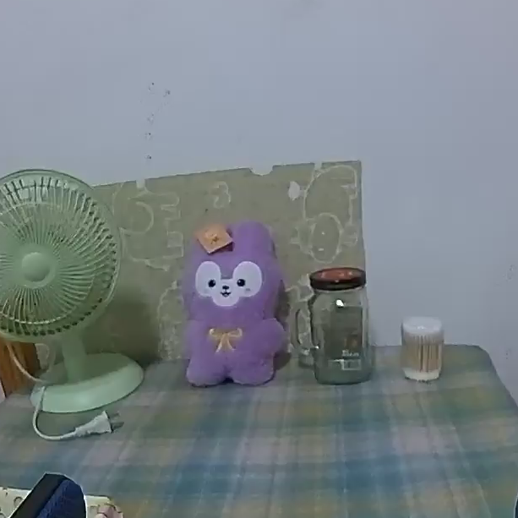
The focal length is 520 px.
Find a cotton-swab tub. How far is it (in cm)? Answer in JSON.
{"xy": [420, 350], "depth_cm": 64.9}
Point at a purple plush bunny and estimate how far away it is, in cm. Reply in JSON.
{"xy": [230, 308], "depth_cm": 66.8}
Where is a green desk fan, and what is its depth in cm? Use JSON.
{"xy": [40, 292], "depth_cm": 55.5}
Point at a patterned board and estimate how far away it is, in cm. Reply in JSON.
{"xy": [318, 210], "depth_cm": 72.0}
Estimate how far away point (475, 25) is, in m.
0.615
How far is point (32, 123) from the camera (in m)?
0.683
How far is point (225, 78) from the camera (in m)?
0.660
